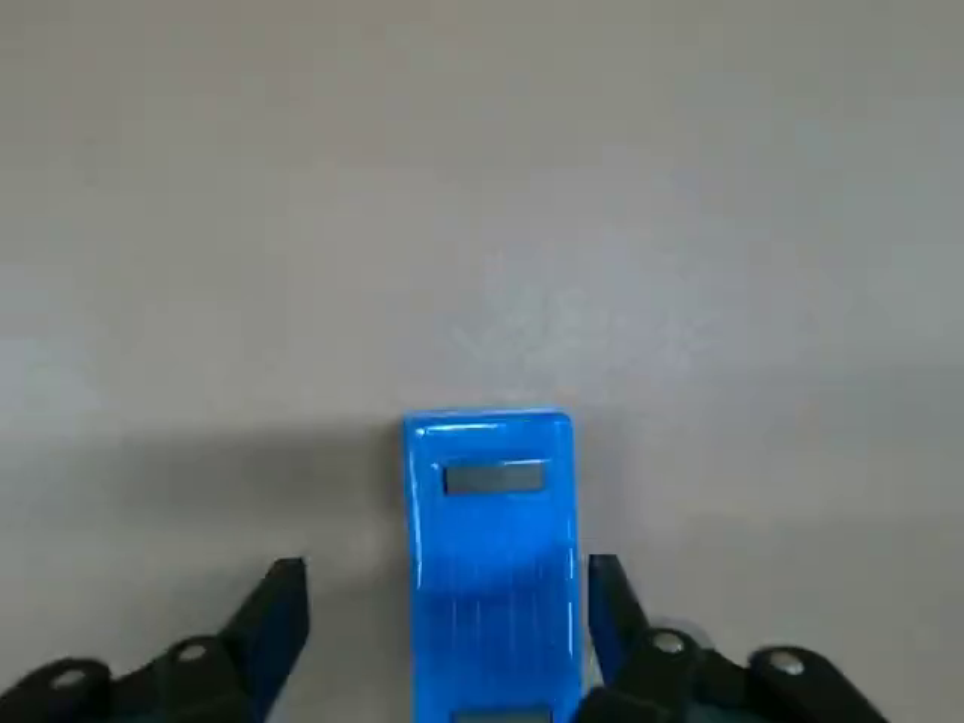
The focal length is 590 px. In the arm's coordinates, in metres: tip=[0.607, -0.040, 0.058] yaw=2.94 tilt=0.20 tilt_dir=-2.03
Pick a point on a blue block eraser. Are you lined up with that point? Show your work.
Blue block eraser: at (490, 473)
Spot straight below the gripper: (452, 554)
Error right in the picture ≈ 0.011 m
Error up in the picture ≈ 0.024 m
Picture right, in the arm's axes = (cos(yaw), sin(yaw)) = (cos(2.94), sin(2.94)) = (-0.980, 0.200)
Picture up, in the arm's axes = (-sin(yaw), cos(yaw)) = (-0.200, -0.980)
Move = error right * picture right + error up * picture up = 0.011 * (-0.980, 0.200) + 0.024 * (-0.200, -0.980) = (-0.016, -0.021) m
New position = tip + move = (0.607, -0.040) + (-0.016, -0.021) = (0.591, -0.061) m
Distance to move = sqrt((-0.016)^2 + (-0.021)^2) = 0.026 m
Lined up (within 0.02 m)? 0.026 >= 0.02, so no
